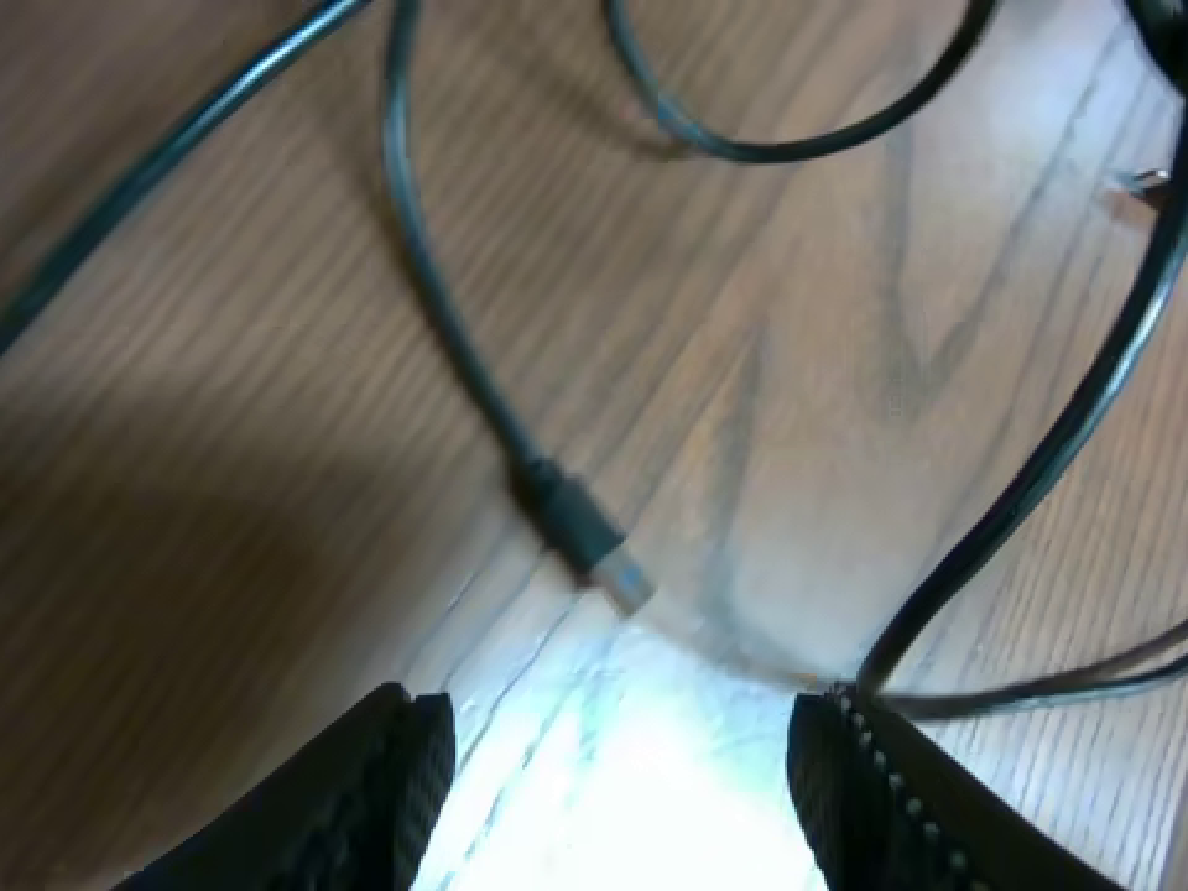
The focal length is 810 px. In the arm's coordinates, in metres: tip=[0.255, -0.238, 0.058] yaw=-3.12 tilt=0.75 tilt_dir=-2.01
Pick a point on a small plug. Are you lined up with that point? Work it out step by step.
Small plug: at (577, 530)
Spot straight below the gripper: (484, 681)
Offset right in the picture ≈ 0.018 m
Offset up in the picture ≈ 0.031 m
Picture right, in the arm's axes = (cos(yaw), sin(yaw)) = (cos(-3.12), sin(-3.12)) = (-1.000, -0.022)
Picture up, in the arm's axes = (-sin(yaw), cos(yaw)) = (0.022, -1.000)
Move = offset right × picture right + offset up × picture up = 0.018 × (-1.000, -0.022) + 0.031 × (0.022, -1.000) = (-0.017, -0.031) m
New position = tip + move = (0.255, -0.238) + (-0.017, -0.031) = (0.238, -0.269) m
Distance to move = √((-0.017)² + (-0.031)²) = 0.035 m
Lined up (within 0.02 m)? 0.035 ≥ 0.02, so no
